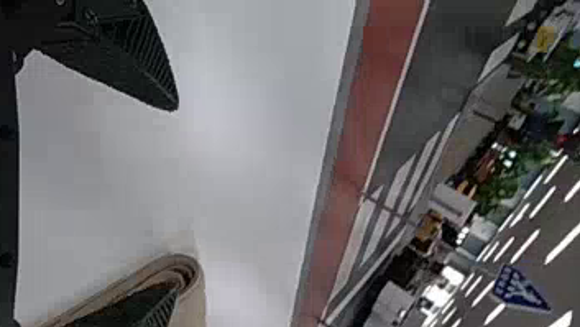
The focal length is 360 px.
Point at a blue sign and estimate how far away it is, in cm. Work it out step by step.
Pixel: (513, 291)
Edge pixels: (516, 308), (529, 281)
Apparent size = √((529 - 516)² + (308 - 281)²) = 30 px
Physical size ≈ 24.3 cm
Distance from the camera = focal length · physical size / apparent size = 360 · 24.3 / 30 = 291.6 cm
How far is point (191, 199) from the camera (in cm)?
37.4
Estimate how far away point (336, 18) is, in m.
0.409
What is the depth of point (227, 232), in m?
0.466
